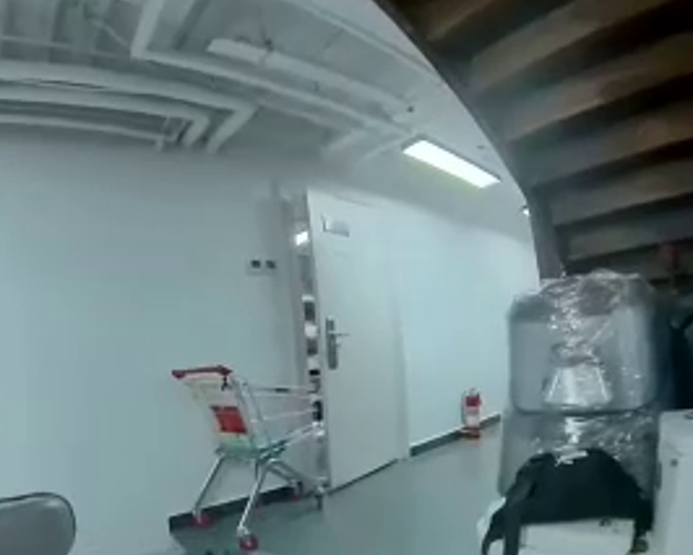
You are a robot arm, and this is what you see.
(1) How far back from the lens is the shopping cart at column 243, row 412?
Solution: 1.72 m
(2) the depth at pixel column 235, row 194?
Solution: 2.40 m
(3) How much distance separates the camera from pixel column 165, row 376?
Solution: 1.82 m
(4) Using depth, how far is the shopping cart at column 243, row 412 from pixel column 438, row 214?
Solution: 2.90 m
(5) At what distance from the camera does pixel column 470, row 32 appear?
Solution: 1.54 m
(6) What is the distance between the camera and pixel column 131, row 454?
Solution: 1.60 m
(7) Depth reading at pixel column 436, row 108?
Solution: 2.83 m
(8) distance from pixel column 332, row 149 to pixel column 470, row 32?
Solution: 1.41 m
